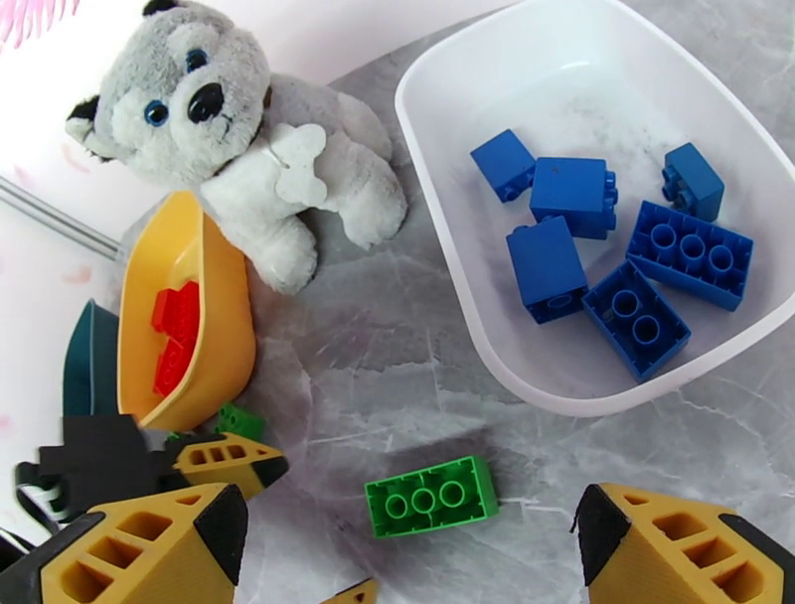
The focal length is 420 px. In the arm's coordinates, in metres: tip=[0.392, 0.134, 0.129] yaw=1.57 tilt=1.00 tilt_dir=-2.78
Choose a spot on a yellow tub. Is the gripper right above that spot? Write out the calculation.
Yellow tub: pixel (224, 328)
Going straight down, the gripper lands at: (533, 490)
Gap right in the picture ≈ -0.197 m
Gap up in the picture ≈ 0.110 m
Picture right, in the arm's axes = (cos(yaw), sin(yaw)) = (cos(1.57), sin(1.57)) = (0.001, 1.000)
Picture up, in the arm's axes = (-sin(yaw), cos(yaw)) = (-1.000, 0.001)
Move = gap right × picture right + gap up × picture up = -0.197 × (0.001, 1.000) + 0.110 × (-1.000, 0.001) = (-0.110, -0.197) m
New position = tip + move = (0.392, 0.134) + (-0.110, -0.197) = (0.282, -0.063) m
Length of the move = √((-0.110)² + (-0.197)²) = 0.226 m
Lined up (within 0.02 m)? 0.226 ≥ 0.02, so no
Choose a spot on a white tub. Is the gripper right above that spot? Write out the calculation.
White tub: pixel (452, 248)
Going straight down, the gripper lands at: (533, 490)
Gap right in the picture ≈ -0.009 m
Gap up in the picture ≈ 0.102 m
Picture right, in the arm's axes = (cos(yaw), sin(yaw)) = (cos(1.57), sin(1.57)) = (0.001, 1.000)
Picture up, in the arm's axes = (-sin(yaw), cos(yaw)) = (-1.000, 0.001)
Move = gap right × picture right + gap up × picture up = -0.009 × (0.001, 1.000) + 0.102 × (-1.000, 0.001) = (-0.102, -0.009) m
New position = tip + move = (0.392, 0.134) + (-0.102, -0.009) = (0.290, 0.125) m
Length of the move = √((-0.102)² + (-0.009)²) = 0.102 m
Lined up (within 0.02 m)? 0.102 ≥ 0.02, so no
